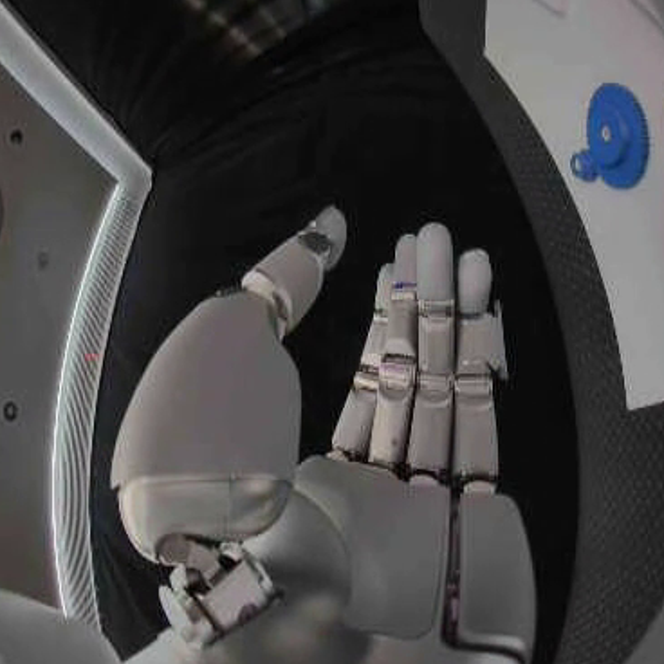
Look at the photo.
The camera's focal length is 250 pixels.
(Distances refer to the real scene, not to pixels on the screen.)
**Measure the straight-line distance from pixel (x=217, y=110) to pixel (x=157, y=336).**
around 96.7 centimetres

**From the camera's viewpoint, is pixel (x=157, y=336) closer in than pixel (x=421, y=118)? Write 1 for yes and 0 for no.**
0

**What's the 3D distance pixel (x=293, y=183) to pixel (x=262, y=188)?**
around 13.3 centimetres

**Pixel (x=293, y=183): less than 60 centimetres from camera? Write 1 for yes and 0 for no.**
0

**If I'm looking through this camera, how far away is pixel (x=309, y=87)?**
around 81.7 centimetres

**Give me the direct distance from pixel (x=421, y=118) to pixel (x=148, y=172).**
around 171.3 centimetres

**Tell me the distance between the camera and pixel (x=148, y=172).**
around 125.4 centimetres

